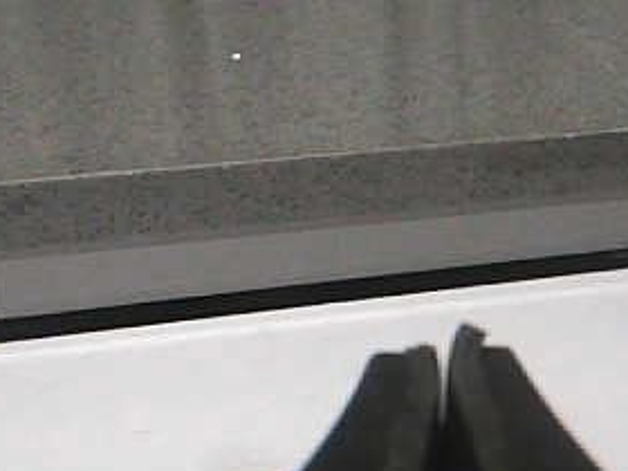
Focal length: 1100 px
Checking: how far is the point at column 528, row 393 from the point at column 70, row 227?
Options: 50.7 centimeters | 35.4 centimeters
50.7 centimeters
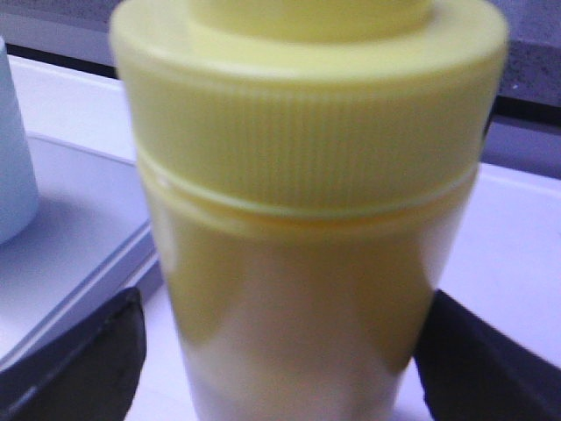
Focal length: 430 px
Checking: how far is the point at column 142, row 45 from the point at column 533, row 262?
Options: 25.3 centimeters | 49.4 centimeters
25.3 centimeters
